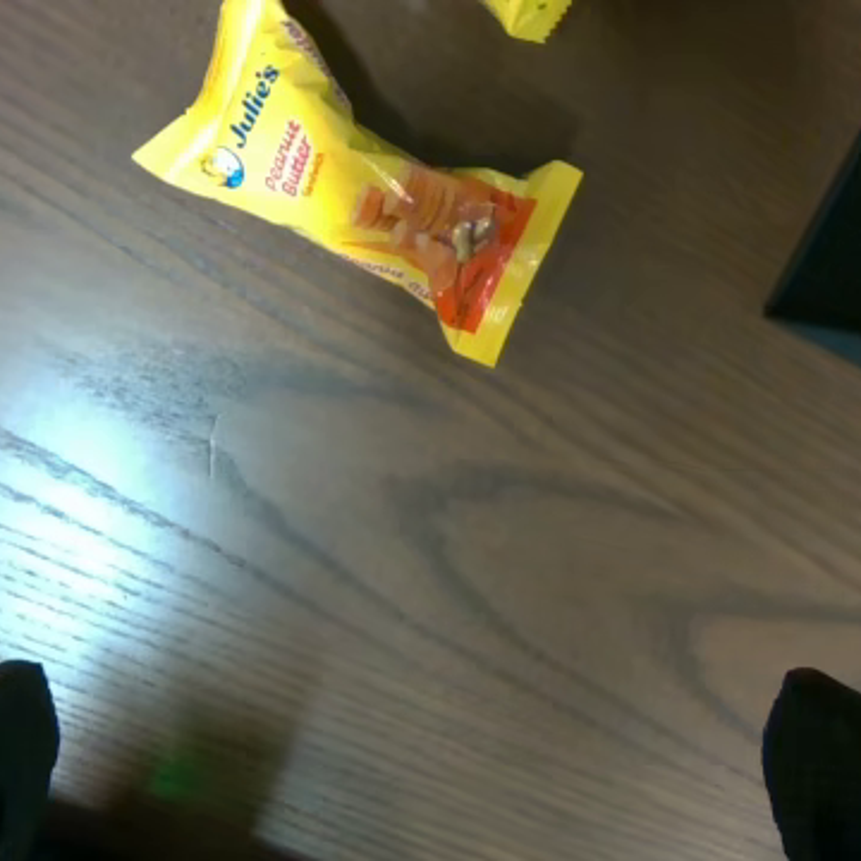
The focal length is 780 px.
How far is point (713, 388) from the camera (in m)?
0.279
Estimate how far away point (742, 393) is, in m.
0.281
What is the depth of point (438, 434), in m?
0.270
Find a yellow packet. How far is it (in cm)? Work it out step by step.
Pixel: (269, 151)
Opposite edges: (204, 84), (533, 270)
Apparent size = √((533 - 204)² + (270 - 84)²) = 378 px
Physical size ≈ 10.8 cm
Depth = focal length × physical size / apparent size = 780 × 10.8 / 378 = 22.3 cm
